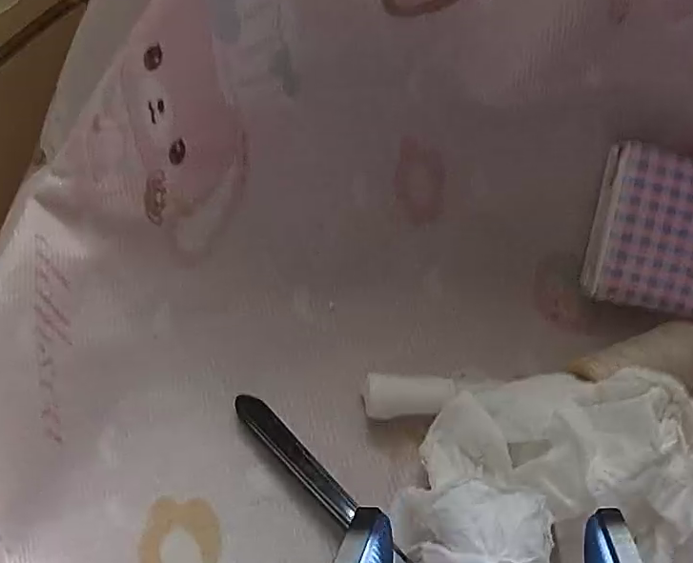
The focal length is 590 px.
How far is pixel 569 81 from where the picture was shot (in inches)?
6.95

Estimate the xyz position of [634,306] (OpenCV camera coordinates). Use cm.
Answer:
(9.2, 0.6, 17.2)

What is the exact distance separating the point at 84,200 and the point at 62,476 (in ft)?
0.256

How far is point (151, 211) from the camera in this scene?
0.563ft

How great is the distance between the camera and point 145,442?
0.500 feet

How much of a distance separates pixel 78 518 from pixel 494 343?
5.25 inches

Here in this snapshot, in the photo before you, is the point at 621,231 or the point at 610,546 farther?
the point at 621,231

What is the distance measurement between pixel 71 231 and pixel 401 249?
105mm

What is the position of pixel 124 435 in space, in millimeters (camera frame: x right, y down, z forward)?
(-64, 40, 153)

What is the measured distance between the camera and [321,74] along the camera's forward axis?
0.175m

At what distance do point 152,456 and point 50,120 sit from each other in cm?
16.7

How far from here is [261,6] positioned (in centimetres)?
15.8

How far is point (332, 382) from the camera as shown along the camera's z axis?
6.53 inches

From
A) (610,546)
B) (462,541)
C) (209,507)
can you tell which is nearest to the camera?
(610,546)

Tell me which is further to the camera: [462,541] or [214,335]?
[214,335]

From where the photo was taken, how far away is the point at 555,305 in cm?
18.7

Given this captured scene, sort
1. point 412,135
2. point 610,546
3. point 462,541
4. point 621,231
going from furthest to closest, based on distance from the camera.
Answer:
1. point 412,135
2. point 621,231
3. point 462,541
4. point 610,546

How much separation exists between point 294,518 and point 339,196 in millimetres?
97

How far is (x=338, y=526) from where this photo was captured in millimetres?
139

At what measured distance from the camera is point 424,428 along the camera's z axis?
0.513 feet

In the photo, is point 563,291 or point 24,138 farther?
point 24,138

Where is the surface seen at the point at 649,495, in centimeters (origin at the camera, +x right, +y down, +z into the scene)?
(6.5, 4.6, 10.9)
